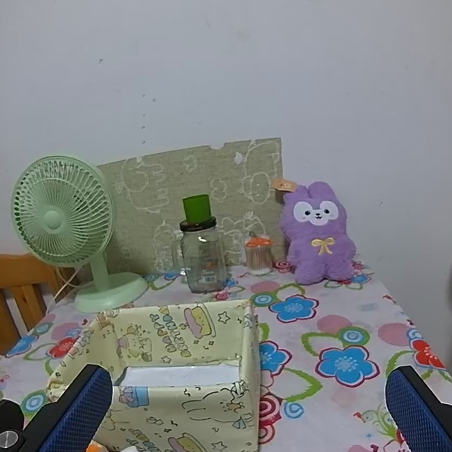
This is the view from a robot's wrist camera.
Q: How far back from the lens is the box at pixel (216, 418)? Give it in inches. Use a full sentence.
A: The z-distance from the camera to the box at pixel (216, 418) is 10.3 in.
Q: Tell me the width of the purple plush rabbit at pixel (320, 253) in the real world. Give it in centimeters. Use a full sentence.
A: A grasp on the purple plush rabbit at pixel (320, 253) requires a jaw opening of about 12.0 cm.
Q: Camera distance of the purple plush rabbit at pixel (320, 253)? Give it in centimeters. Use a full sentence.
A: From where the picture was taken, the purple plush rabbit at pixel (320, 253) is about 61.6 cm away.
